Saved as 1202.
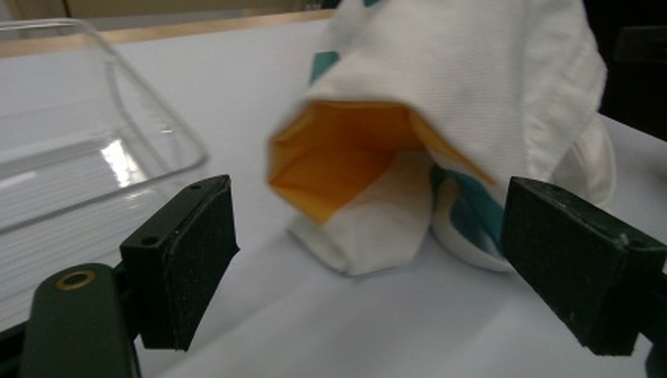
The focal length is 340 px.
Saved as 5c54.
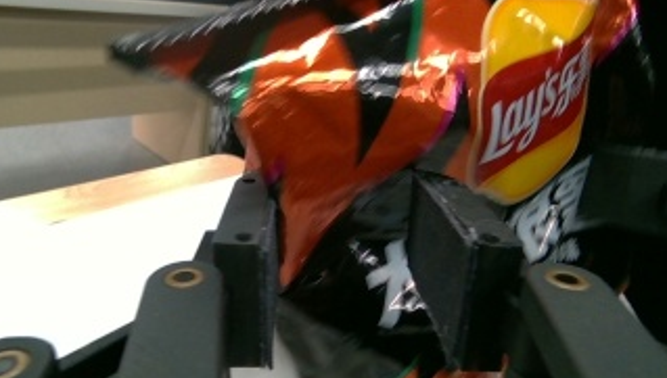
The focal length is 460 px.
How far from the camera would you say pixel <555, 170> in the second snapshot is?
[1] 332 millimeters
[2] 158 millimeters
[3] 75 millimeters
2
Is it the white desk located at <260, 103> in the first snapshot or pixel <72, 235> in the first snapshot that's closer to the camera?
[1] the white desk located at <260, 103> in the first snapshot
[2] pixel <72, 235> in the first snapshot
2
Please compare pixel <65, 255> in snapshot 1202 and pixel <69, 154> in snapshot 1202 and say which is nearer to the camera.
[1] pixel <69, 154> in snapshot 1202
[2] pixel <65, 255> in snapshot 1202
2
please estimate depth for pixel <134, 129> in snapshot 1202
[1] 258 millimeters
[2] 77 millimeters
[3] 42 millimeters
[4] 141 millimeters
1
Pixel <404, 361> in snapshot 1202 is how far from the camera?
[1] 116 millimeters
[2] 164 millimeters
2
